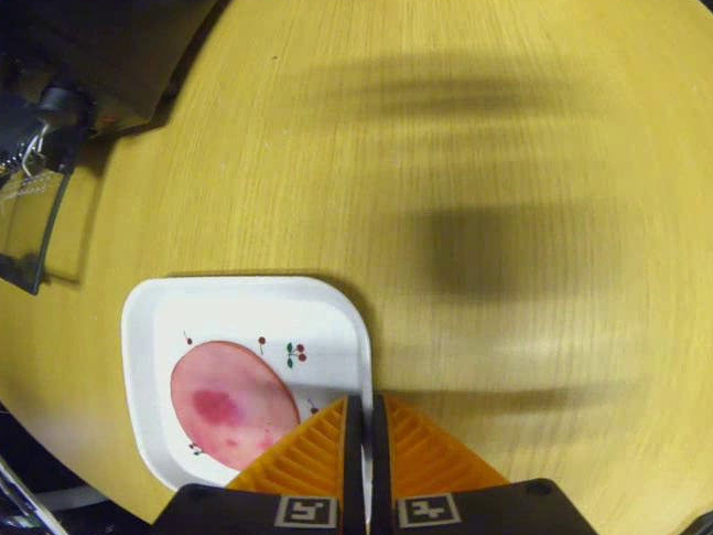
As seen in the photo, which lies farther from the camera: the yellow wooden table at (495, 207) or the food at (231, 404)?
The food
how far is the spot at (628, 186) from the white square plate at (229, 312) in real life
Roughly 20.1 centimetres
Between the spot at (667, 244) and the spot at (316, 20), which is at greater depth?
The spot at (316, 20)
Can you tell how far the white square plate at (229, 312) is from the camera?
Roughly 17.4 centimetres
